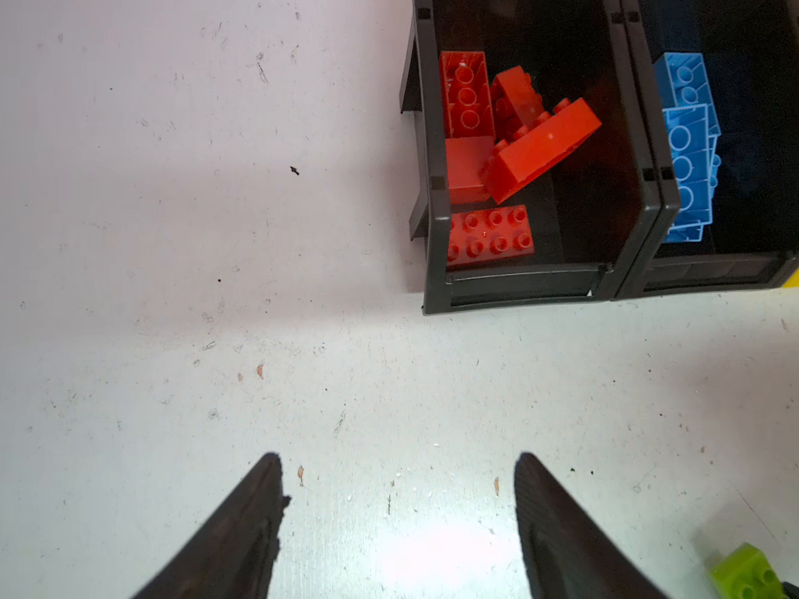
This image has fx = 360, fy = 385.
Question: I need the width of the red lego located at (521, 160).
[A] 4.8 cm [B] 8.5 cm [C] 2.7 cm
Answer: C

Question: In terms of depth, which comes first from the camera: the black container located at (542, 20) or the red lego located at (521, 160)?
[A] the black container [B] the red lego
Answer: B

